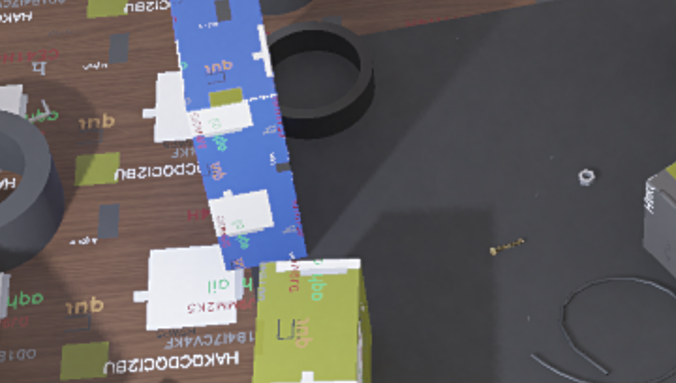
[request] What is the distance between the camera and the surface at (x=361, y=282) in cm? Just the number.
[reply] 122
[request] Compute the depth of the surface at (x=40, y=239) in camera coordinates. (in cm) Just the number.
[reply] 135
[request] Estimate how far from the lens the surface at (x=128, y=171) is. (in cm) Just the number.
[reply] 139
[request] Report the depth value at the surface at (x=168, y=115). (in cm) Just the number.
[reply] 142
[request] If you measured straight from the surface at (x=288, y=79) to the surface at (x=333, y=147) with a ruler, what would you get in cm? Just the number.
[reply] 7
